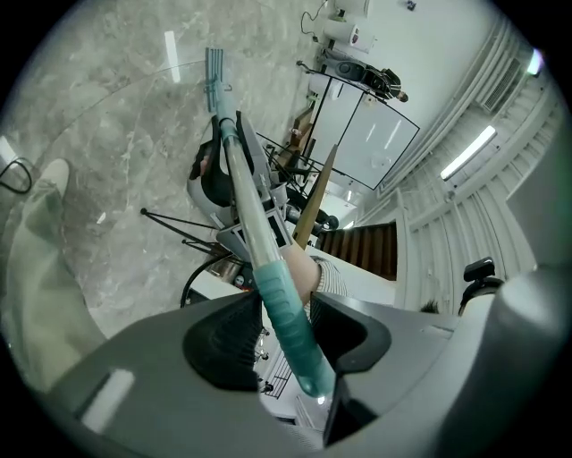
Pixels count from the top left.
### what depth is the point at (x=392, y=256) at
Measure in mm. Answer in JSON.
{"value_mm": 2154}

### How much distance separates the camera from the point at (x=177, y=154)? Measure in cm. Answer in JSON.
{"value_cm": 53.6}

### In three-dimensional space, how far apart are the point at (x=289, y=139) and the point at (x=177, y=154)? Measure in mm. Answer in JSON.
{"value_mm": 2286}

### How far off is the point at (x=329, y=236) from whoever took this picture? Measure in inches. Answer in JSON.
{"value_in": 141.0}

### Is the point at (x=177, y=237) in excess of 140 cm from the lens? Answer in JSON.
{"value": false}

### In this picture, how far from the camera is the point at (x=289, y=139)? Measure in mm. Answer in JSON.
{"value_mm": 2311}

